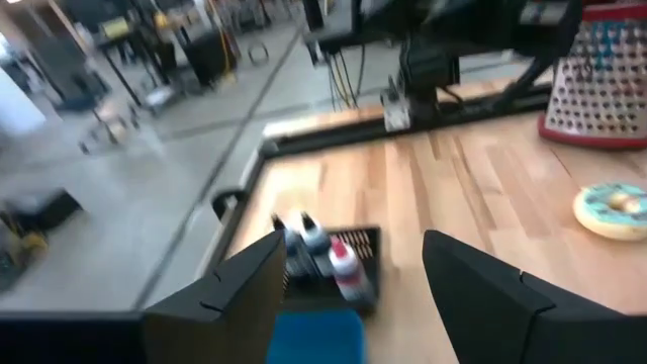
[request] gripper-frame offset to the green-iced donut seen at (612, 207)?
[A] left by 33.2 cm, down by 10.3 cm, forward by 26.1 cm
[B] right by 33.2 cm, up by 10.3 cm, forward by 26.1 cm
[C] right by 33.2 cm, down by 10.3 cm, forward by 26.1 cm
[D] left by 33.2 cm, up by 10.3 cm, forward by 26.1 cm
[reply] [C] right by 33.2 cm, down by 10.3 cm, forward by 26.1 cm
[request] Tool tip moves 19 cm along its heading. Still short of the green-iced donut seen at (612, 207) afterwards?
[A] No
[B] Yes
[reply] [B] Yes
